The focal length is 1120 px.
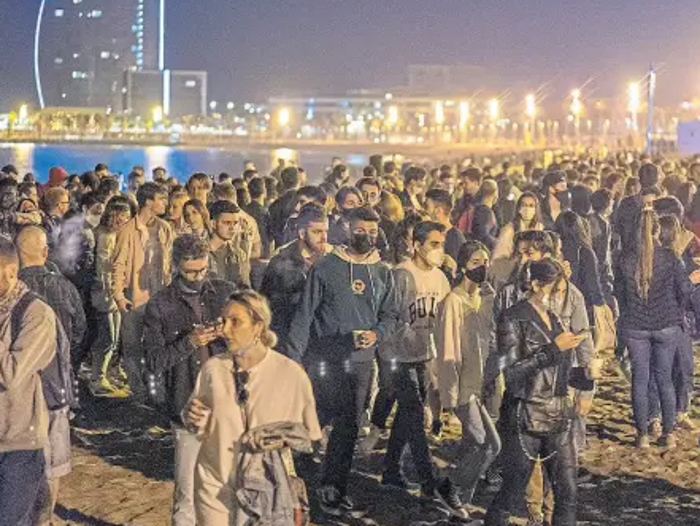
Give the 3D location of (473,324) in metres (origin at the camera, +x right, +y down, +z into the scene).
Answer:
(0.76, 0.38, 6.87)

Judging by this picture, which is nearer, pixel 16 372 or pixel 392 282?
pixel 16 372

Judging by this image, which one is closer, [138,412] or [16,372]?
[16,372]

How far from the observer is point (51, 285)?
6438 mm

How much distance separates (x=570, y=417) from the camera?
5.61 meters

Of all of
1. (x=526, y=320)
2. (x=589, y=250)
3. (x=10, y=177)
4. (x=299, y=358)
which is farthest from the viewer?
(x=10, y=177)

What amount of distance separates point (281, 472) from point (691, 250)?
18.9 ft

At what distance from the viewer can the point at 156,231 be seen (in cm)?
924

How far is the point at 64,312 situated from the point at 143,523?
1.49m

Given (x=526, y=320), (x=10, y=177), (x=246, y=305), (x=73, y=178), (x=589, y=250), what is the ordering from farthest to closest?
(x=73, y=178) → (x=10, y=177) → (x=589, y=250) → (x=526, y=320) → (x=246, y=305)

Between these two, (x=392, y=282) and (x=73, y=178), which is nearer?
(x=392, y=282)

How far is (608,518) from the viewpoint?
282 inches

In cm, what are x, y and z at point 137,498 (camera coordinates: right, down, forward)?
(-142, 157, 758)

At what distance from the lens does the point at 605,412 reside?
10010 mm

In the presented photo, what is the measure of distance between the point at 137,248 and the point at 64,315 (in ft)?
8.71

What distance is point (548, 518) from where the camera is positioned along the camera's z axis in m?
6.84

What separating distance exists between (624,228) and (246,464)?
7.20m

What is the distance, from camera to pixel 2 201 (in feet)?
33.3

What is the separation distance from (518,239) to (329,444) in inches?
70.5

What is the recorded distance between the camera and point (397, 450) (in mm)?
7614

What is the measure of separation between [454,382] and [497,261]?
1515 mm

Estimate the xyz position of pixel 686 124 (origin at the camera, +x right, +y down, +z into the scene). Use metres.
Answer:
(14.18, -5.81, 46.67)

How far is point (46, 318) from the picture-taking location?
488 cm
